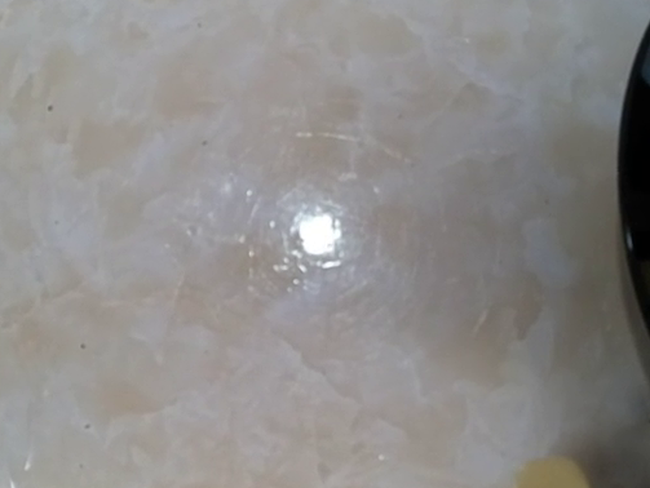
Question: Say the depth of the point at 421,260. Report lengths in centimeters.
Answer: Close to 22.6 cm.

Question: At what distance from the camera does the point at 104,92 appear? Report lengths in centimeters.
Answer: I'd say 25.9 cm.

Question: What distance is the point at 35,475 from the camera at? Report lengths in centimeters.
Answer: Its depth is about 23.8 cm.

Question: Checking: how far is the point at 101,87 from my camera right now? Report lengths in centimeters.
Answer: Roughly 26.0 cm from the viewpoint.

Question: What's the range from the camera to the point at 620,369? Report lengths in centimeters.
Answer: The camera is 20.9 cm from the point at 620,369.

Question: What's the spatial distance between the point at 35,475 and the point at 354,375? Report lengths in centimeters.
Answer: ~13.3 cm

Question: Give me the range from the camera to the point at 354,375. Report lengths in centimeters.
Answer: Roughly 22.4 cm from the viewpoint.

Question: How far back from the lens is the point at 177,393? Report lengths in centimeters.
Answer: Somewhere near 23.3 cm.

